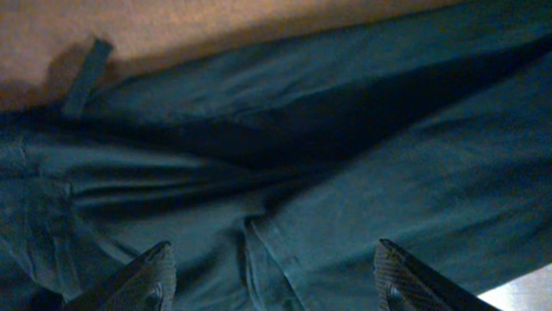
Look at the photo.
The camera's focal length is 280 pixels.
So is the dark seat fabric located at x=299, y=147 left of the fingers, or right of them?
right
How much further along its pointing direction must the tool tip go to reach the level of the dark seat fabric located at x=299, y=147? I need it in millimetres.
131 millimeters
